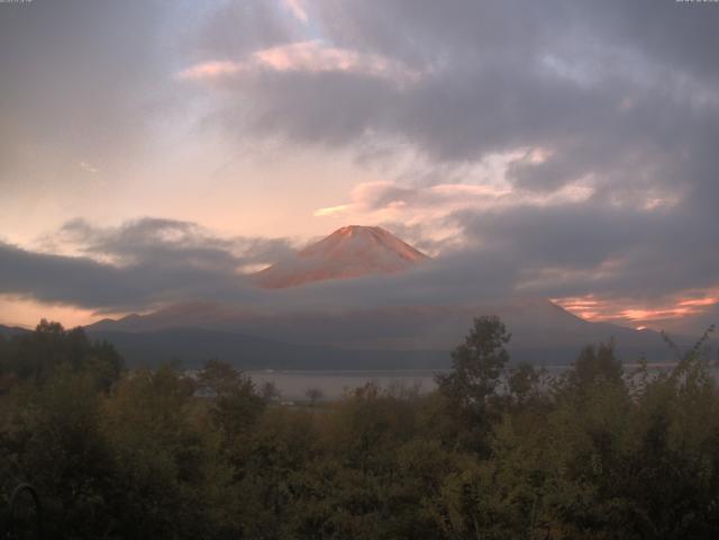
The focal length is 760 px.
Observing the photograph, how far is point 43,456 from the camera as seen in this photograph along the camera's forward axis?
1360cm

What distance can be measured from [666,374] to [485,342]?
28.5m

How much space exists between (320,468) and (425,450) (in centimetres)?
569

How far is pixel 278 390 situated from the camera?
197ft

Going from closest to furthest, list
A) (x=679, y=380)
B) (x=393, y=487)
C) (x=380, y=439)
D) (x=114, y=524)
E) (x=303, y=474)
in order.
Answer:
(x=114, y=524), (x=679, y=380), (x=393, y=487), (x=303, y=474), (x=380, y=439)

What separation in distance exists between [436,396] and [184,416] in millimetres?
26149

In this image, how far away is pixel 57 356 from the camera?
208ft

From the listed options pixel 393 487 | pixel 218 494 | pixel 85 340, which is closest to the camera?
pixel 218 494

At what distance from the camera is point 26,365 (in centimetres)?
6278

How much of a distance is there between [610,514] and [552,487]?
144cm

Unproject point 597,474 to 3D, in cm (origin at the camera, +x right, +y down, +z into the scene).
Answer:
(494, 424, 1581)

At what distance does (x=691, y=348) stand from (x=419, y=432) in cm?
2713

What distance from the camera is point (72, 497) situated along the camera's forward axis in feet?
43.9

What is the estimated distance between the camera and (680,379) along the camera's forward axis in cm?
1705

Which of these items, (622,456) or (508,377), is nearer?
(622,456)

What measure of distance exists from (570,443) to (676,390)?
2.66 m

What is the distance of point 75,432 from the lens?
14031 millimetres

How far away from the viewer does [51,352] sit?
65.6 metres

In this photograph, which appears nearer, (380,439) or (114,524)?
(114,524)

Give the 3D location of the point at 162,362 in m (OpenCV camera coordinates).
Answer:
(-7.69, 3.62, 29.70)

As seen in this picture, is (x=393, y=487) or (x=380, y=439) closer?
(x=393, y=487)

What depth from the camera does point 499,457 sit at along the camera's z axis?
63.0ft

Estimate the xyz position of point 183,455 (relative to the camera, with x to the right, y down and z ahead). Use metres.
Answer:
(-4.64, 4.87, 20.08)
